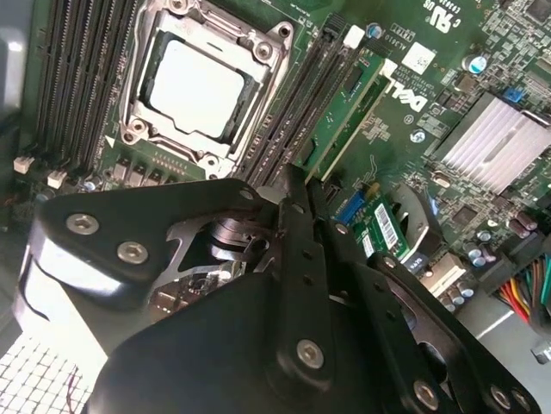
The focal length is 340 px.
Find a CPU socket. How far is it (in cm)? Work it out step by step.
Position in the image: (207, 72)
Opposite edges: (129, 70), (269, 105)
Size in pixels = √((269 - 129)² + (105 - 70)²) = 144 px
Physical size ≈ 7.7 cm
Depth = focal length · physical size / size in pixels = 340 · 7.7 / 144 = 18.2 cm
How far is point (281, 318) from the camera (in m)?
0.071
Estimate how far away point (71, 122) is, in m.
0.202
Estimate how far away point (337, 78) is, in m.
0.178
